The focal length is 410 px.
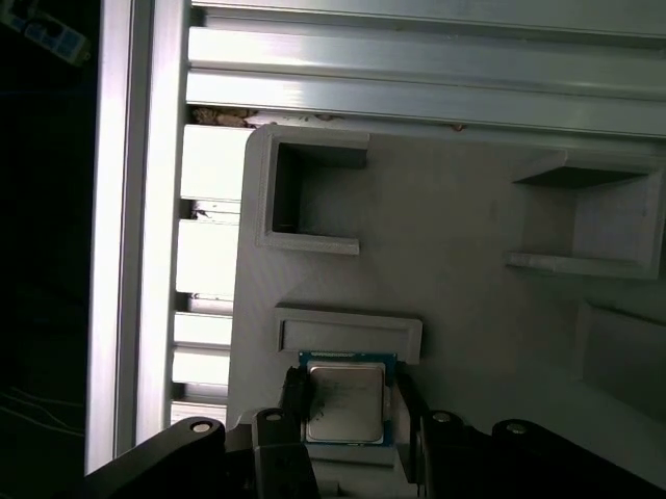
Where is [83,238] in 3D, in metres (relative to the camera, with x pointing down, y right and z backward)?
(-0.047, -0.615, -1.018)

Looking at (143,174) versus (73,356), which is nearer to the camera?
(143,174)

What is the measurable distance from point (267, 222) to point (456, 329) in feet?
0.297

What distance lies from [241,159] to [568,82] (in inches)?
5.48

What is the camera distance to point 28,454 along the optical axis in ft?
3.520

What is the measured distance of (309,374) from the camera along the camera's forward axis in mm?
156

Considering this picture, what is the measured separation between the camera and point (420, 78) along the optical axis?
170mm

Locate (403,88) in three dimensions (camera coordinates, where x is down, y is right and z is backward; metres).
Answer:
(-0.070, 0.030, -0.170)

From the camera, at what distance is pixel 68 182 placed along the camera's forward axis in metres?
1.006

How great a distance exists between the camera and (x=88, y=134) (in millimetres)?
996

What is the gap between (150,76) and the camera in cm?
17.2

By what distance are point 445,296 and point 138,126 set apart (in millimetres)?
147

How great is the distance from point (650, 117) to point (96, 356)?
256 mm

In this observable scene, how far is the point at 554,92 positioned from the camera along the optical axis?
6.66 inches

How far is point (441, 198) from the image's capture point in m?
0.165

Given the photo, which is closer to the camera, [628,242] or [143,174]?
[628,242]

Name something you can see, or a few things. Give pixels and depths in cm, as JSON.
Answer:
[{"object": "holder", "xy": [467, 260], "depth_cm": 16.6}, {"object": "ledge", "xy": [349, 336], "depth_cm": 16.1}, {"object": "cpu", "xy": [344, 402], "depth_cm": 15.6}]
